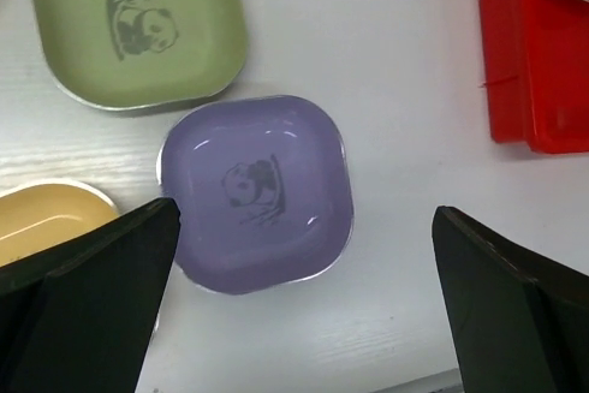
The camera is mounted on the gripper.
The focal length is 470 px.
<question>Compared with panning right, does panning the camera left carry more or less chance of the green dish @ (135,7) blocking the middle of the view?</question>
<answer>more</answer>
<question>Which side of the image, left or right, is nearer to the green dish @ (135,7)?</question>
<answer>left</answer>
